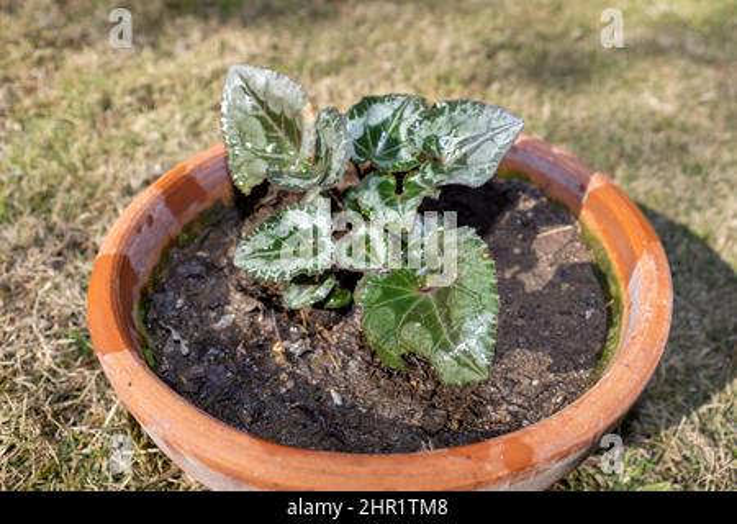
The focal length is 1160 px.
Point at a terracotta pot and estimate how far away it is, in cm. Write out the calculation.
Location: (392, 470)
Endpoints: (97, 352), (662, 343)
Apparent span = √((662 - 97)² + (352 - 343)²) = 565 px
Physical span ≈ 27.9 cm
Depth = focal length · physical span / apparent span = 1160 · 27.9 / 565 = 57.3 cm
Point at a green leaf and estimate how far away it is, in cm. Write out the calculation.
Location: (436, 315)
Endpoints: (362, 326), (498, 305)
Apparent span = √((498 - 362)² + (326 - 305)²) = 138 px
Physical span ≈ 6.9 cm
Depth = focal length · physical span / apparent span = 1160 · 6.9 / 138 = 58.0 cm
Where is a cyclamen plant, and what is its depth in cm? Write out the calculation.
Location: (374, 213)
Endpoints: (239, 66), (492, 354)
Apparent span = √((492 - 239)² + (354 - 66)²) = 383 px
Physical span ≈ 20.1 cm
Depth = focal length · physical span / apparent span = 1160 · 20.1 / 383 = 60.9 cm
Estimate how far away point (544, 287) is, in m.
0.675
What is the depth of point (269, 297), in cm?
65.7
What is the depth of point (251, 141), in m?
0.627
